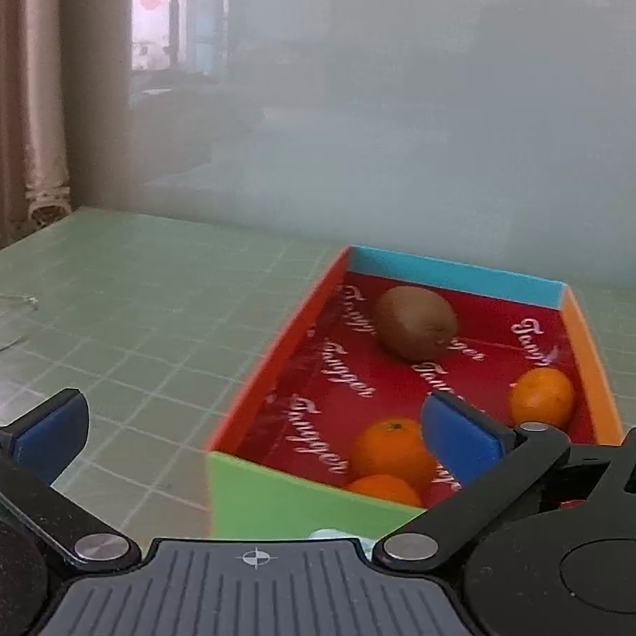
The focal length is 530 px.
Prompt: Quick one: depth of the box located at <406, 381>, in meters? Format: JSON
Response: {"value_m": 0.313}

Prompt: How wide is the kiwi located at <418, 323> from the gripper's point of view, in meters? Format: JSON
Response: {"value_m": 0.056}

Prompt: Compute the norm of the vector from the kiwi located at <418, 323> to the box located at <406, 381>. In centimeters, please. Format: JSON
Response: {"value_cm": 3.7}

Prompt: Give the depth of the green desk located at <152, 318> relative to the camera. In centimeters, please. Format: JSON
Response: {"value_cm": 38.1}

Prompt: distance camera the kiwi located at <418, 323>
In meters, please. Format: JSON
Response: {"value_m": 0.317}

